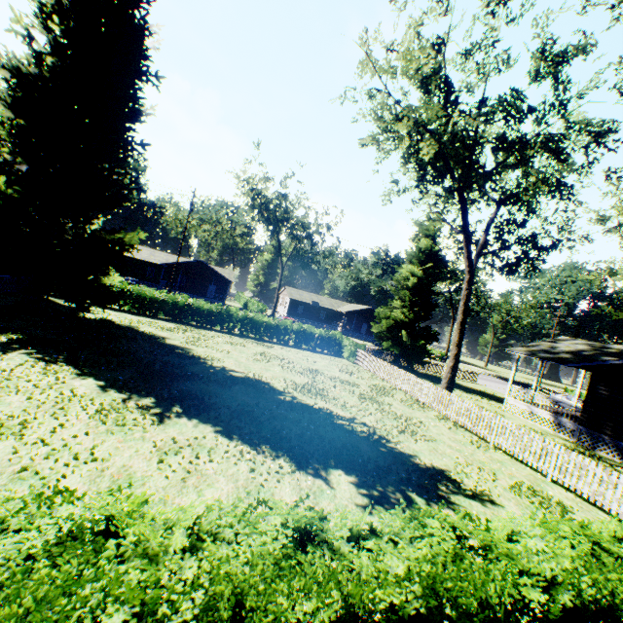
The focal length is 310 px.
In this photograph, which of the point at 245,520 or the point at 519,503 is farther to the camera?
the point at 519,503

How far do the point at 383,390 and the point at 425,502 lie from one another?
11.6 m

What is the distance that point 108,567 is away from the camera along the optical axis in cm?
243

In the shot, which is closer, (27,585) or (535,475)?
(27,585)

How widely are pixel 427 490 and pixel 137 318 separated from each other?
848 inches

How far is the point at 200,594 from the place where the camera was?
7.84 feet

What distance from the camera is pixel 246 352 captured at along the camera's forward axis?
20.4 meters

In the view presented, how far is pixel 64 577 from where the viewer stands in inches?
88.3

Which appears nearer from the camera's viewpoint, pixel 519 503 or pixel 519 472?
pixel 519 503

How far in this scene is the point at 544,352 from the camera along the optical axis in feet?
73.3

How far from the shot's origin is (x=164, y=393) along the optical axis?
10352 millimetres

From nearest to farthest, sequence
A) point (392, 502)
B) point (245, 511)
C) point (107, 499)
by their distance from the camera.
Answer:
point (107, 499) < point (245, 511) < point (392, 502)

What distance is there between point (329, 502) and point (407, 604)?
4.17 m

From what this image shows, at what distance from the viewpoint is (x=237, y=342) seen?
23422mm

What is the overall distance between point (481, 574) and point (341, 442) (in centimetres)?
687

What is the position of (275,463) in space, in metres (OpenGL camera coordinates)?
(-0.89, -3.82, -7.80)

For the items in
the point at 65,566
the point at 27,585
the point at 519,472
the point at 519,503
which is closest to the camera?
the point at 27,585

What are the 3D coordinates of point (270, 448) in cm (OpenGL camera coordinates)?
(-113, -374, -852)

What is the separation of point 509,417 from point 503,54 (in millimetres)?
21183

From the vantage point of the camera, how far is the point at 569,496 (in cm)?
1046

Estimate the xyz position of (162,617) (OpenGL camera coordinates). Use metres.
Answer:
(-1.08, -2.22, -2.26)

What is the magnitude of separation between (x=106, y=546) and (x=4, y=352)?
11.5m

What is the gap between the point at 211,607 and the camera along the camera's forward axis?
2.43 meters
